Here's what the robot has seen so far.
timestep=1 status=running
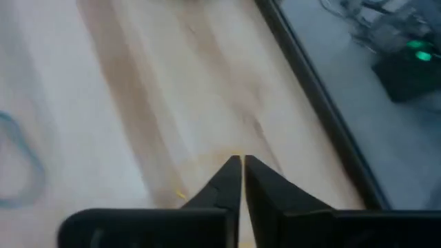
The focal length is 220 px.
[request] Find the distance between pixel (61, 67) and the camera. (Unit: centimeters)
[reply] 17.3
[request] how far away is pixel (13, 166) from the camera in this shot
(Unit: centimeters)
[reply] 14.1
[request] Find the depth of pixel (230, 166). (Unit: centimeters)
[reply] 9.2
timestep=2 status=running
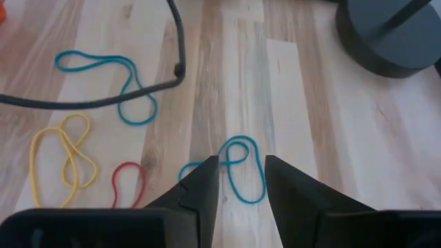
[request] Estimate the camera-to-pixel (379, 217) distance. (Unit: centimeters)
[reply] 4.0
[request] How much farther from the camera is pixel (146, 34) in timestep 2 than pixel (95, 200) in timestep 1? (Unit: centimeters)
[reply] 11.1
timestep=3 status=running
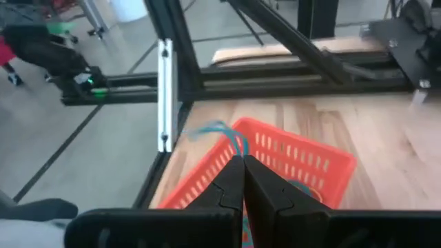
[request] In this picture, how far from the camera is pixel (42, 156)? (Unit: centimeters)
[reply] 170.5
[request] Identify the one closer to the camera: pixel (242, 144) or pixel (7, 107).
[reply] pixel (242, 144)
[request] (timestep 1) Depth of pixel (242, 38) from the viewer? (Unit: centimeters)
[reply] 27.9
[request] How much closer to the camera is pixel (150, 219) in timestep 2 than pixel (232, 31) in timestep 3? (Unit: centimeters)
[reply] 276.6
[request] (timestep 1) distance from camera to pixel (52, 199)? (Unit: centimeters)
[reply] 14.4
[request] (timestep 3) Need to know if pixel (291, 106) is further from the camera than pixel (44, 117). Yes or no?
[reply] No.
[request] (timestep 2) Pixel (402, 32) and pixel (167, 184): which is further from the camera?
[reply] pixel (402, 32)
